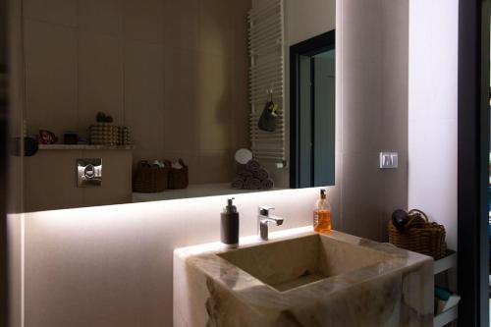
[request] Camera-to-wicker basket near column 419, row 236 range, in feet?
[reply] Approx. 6.3 feet
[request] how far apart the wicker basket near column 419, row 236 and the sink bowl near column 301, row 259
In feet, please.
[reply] Approx. 1.8 feet
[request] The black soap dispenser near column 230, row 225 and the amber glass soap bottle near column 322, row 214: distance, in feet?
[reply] Approx. 1.4 feet
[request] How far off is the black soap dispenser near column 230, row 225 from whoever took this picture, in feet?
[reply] Approx. 5.3 feet
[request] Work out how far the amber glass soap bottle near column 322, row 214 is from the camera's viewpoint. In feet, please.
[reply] Approx. 6.1 feet
